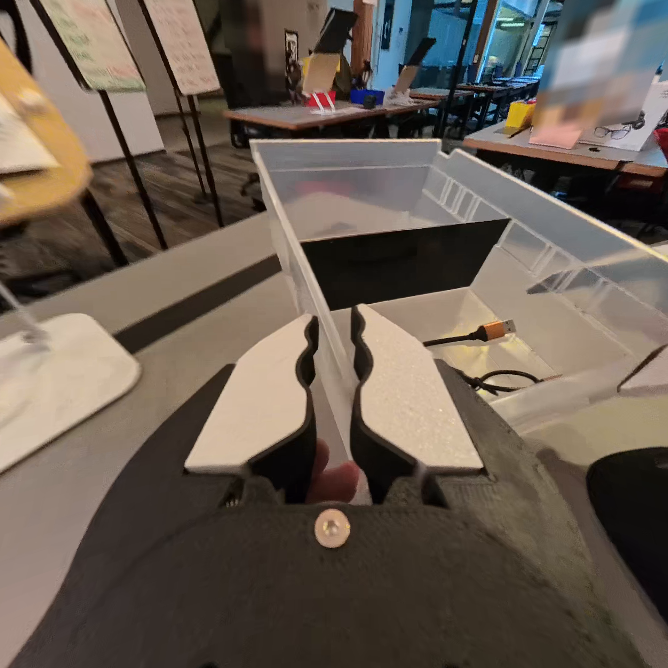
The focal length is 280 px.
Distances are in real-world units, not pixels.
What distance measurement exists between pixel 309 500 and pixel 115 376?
22.3 cm

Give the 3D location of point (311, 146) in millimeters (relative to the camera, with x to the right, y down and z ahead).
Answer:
(-22, -181, 272)

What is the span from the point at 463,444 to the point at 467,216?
0.923 feet

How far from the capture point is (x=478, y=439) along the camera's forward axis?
0.068m

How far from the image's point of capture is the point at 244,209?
259.9 cm

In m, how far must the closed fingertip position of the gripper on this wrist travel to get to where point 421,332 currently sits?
0.129

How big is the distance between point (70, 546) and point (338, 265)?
261mm

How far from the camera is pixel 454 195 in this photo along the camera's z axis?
0.968 ft

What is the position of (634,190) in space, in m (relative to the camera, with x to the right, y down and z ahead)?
(1.637, -0.784, 1.527)

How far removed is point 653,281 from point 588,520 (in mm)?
169

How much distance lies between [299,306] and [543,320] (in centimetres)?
20.0

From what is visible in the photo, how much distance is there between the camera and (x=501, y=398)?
142 mm

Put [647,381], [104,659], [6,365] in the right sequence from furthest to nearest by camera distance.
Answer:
[6,365] > [647,381] > [104,659]

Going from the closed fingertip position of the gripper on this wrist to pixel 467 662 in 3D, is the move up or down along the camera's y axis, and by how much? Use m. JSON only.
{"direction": "down", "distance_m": 0.053}

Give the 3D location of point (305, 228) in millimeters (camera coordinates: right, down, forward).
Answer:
(-32, -121, 321)

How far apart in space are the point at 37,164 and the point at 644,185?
5.920ft

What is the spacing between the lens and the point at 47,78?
274.0 cm

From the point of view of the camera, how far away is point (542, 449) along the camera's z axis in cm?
23.8

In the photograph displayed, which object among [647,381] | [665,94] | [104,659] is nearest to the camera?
[104,659]

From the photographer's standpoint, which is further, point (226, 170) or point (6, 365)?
point (226, 170)

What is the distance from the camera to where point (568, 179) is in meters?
1.730

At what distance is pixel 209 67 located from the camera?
1.223m

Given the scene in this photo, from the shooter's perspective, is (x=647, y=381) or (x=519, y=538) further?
(x=647, y=381)

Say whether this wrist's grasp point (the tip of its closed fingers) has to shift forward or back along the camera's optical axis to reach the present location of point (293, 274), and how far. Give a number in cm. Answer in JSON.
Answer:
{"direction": "forward", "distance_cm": 4.6}

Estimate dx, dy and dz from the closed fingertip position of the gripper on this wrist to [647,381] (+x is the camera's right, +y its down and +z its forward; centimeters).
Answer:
(14.0, 3.2, -1.7)

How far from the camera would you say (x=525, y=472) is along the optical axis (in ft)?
0.201

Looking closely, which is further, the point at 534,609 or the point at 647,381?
the point at 647,381
